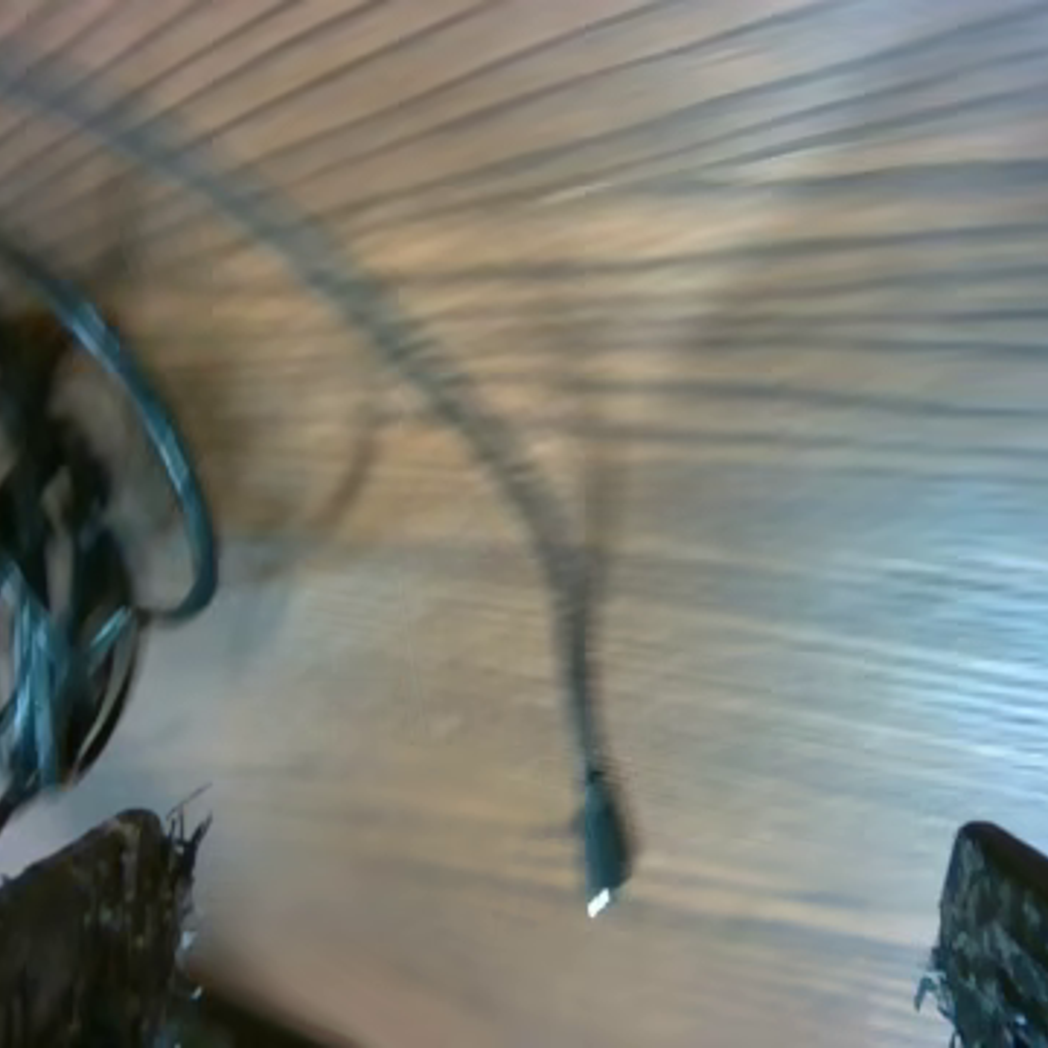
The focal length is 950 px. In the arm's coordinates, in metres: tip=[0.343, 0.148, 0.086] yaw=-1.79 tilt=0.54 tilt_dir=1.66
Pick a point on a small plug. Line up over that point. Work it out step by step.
Small plug: at (601, 819)
Going straight down, the gripper lands at: (846, 463)
Error right in the image ≈ -0.046 m
Error up in the image ≈ -0.122 m
Image right, in the arm's axes = (cos(yaw), sin(yaw)) = (cos(-1.79), sin(-1.79)) = (-0.217, -0.976)
Image up, in the arm's axes = (-sin(yaw), cos(yaw)) = (0.976, -0.217)
Move = error right * image right + error up * image up = -0.046 * (-0.217, -0.976) + (-0.122) * (0.976, -0.217) = (-0.109, 0.071) m
Goal = tip + move = (0.343, 0.148) + (-0.109, 0.071) = (0.234, 0.219) m
Distance to move = sqrt((-0.109)^2 + 0.071^2) = 0.130 m
Lined up already (within 0.02 m)? 0.130 >= 0.02, so no
